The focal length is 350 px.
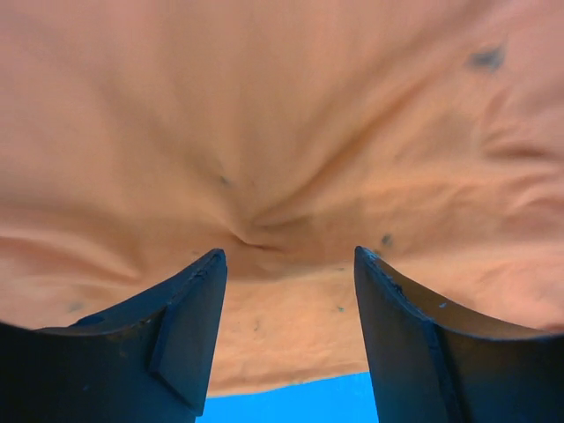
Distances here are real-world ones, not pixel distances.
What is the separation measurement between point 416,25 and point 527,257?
6.09 inches

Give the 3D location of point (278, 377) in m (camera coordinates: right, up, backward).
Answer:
(-0.005, -0.101, -0.208)

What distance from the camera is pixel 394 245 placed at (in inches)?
7.46

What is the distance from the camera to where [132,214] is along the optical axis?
0.534 feet

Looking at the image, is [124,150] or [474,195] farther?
[474,195]

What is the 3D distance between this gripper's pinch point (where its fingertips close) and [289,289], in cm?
4.6

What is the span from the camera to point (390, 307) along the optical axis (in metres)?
0.094

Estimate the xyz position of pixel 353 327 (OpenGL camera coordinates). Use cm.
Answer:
(4.0, -6.9, -20.4)

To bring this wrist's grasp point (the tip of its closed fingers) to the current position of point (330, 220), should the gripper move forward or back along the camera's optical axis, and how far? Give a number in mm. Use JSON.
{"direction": "forward", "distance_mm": 27}

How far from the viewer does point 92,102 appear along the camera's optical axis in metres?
0.145

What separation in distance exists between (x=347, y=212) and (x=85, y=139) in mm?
126

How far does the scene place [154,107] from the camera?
0.149 metres

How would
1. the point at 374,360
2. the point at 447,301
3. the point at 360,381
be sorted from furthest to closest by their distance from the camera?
the point at 360,381 > the point at 374,360 > the point at 447,301

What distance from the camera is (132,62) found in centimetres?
14.3

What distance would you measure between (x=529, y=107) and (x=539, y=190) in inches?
1.90

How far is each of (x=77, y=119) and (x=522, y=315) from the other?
0.280m

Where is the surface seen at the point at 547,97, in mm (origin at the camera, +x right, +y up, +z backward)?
(137, 60, -178)

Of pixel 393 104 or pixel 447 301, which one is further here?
pixel 393 104

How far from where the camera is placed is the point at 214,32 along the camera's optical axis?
0.472ft

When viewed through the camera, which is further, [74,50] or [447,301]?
[74,50]

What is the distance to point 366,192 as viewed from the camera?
0.176m

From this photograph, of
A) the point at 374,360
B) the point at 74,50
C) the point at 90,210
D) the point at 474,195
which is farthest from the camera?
the point at 474,195

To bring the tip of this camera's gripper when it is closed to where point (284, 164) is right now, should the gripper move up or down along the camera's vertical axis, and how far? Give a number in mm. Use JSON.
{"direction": "up", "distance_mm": 42}

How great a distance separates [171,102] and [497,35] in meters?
0.157

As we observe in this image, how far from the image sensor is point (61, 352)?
0.047 m

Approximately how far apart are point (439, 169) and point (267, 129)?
9.3 centimetres

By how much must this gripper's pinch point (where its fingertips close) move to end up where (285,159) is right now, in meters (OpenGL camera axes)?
(-0.001, 0.044, -0.016)
